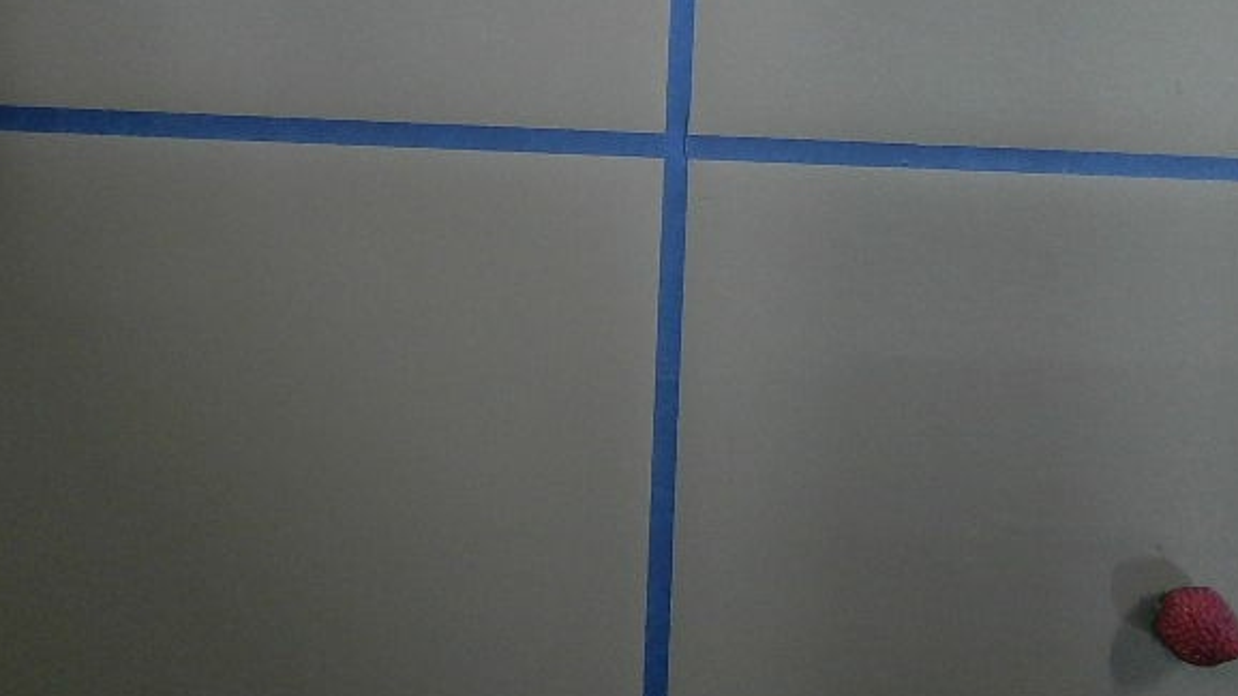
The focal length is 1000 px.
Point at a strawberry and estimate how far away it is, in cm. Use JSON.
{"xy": [1196, 624], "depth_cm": 38.6}
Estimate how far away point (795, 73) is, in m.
0.402
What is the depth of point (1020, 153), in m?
0.406
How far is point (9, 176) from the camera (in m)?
0.390
